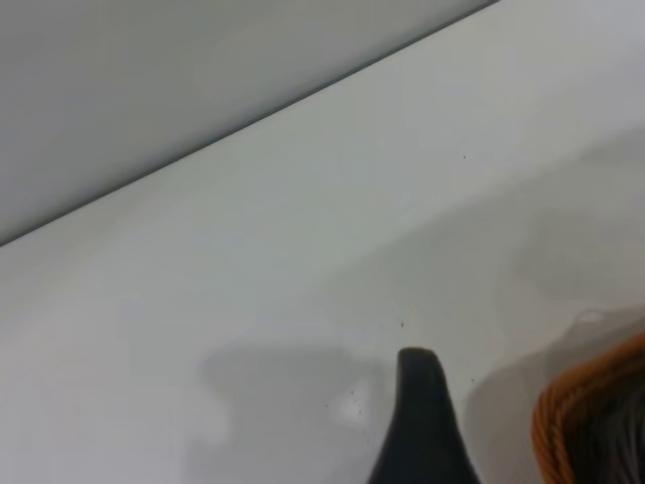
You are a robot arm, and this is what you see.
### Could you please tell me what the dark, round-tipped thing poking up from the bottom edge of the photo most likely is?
A gripper finger

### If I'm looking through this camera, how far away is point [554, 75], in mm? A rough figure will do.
That's 480 mm.

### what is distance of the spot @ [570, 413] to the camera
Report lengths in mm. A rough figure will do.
Around 388 mm.

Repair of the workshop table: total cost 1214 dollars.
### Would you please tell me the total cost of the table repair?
1214 dollars

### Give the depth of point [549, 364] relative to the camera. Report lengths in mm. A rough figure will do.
Depth: 421 mm.

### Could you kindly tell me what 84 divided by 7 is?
12

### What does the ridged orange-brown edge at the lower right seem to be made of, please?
Cord or woven fibre

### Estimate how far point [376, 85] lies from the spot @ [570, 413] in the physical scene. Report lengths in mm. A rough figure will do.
Close to 271 mm.

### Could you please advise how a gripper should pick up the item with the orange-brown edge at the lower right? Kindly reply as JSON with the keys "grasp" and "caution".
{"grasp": "pinch the raised orange-brown edge gently from both sides", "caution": "close slowly and lift only once the grip is steady"}

